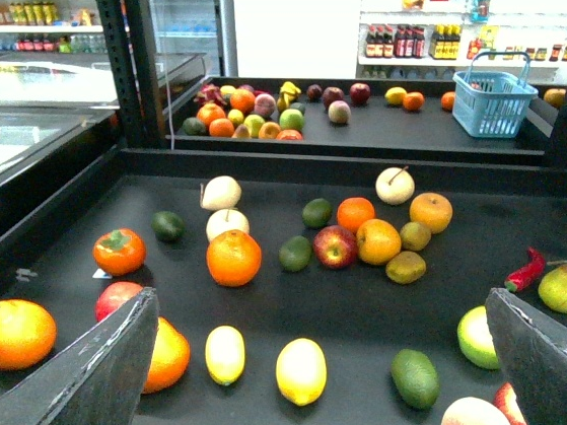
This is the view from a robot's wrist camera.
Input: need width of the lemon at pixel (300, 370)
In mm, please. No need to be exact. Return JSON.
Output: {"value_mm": 68}
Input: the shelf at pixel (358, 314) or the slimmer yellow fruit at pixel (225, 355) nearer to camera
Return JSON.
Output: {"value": "slimmer yellow fruit"}
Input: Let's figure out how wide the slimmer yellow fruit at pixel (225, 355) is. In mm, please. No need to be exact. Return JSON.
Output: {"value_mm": 55}
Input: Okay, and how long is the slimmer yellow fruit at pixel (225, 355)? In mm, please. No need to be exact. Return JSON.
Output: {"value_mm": 80}
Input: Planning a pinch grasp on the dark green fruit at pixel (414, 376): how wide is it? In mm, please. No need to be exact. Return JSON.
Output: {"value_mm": 58}
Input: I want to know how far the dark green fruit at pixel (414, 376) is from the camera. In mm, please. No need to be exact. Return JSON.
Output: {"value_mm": 517}
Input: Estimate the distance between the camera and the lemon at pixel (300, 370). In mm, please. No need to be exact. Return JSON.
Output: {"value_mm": 511}
